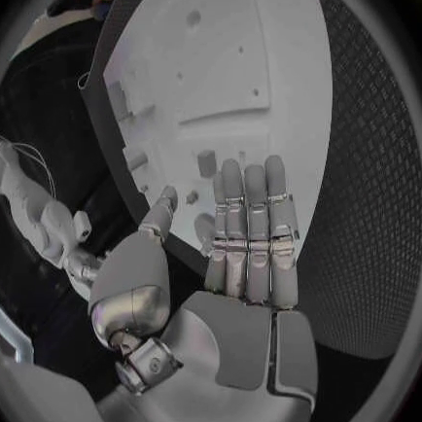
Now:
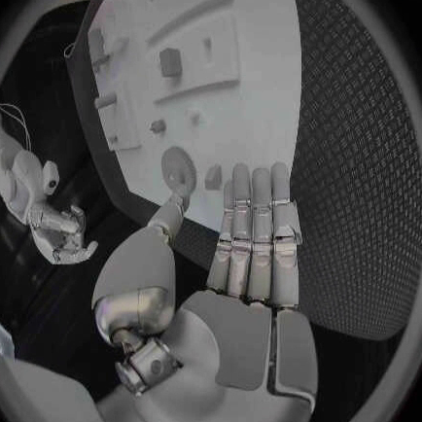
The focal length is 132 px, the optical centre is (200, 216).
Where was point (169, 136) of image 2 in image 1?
[201, 204]
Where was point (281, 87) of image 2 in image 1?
[299, 198]
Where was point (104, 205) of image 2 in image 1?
[123, 219]
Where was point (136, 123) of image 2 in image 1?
[167, 183]
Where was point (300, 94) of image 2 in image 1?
[313, 203]
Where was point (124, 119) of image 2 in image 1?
[155, 177]
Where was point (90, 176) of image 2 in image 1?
[109, 192]
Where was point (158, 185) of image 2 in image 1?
[187, 230]
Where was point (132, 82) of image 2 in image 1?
[162, 149]
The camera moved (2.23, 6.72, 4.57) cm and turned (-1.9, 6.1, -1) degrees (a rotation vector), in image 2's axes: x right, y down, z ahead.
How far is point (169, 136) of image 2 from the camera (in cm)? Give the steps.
In image 1: (201, 204)
Lens distortion: too large to triangulate
Estimated depth: about 17.1 cm
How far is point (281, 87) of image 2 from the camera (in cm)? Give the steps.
In image 1: (299, 198)
Lens distortion: too large to triangulate
Estimated depth: about 7.6 cm
